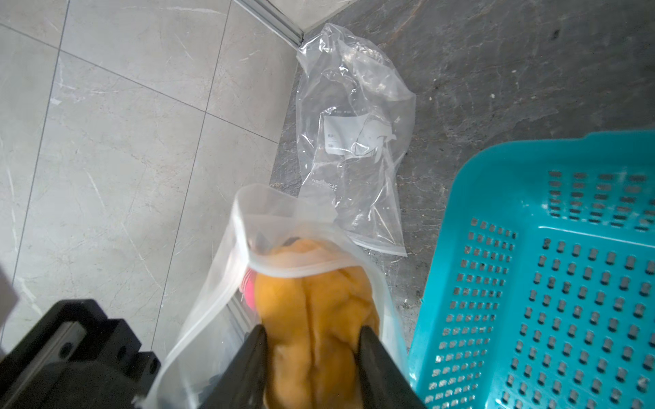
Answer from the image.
Where does the bag seen at column 355, row 103 sit relative to the end effector, in its frame, along all three axes? Tell me briefly. Answer: Looks like 6.4 cm right, 5.9 cm up and 35.2 cm forward.
